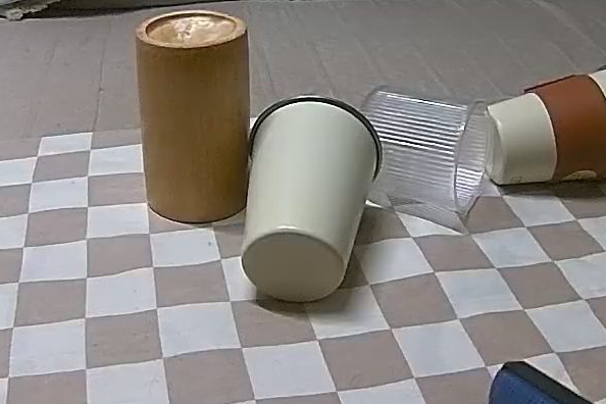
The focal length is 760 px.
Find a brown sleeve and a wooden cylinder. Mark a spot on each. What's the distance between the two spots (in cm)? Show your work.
Brown sleeve: at (566, 125), depth ≈ 47.4 cm
Wooden cylinder: at (190, 132), depth ≈ 45.4 cm
Difference across the image ≈ 24.7 cm
Depth difference = 47.4 − 45.4 = 2.0 cm
Distance = √(difference across the image² + depth difference²) = √(24.7² + 2.0²) = 24.8 cm
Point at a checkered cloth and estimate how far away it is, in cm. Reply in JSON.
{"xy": [138, 364], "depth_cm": 37.3}
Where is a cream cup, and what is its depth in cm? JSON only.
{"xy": [305, 200], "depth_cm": 40.1}
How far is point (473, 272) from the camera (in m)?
0.429
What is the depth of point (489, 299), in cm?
40.8
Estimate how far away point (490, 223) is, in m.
0.474
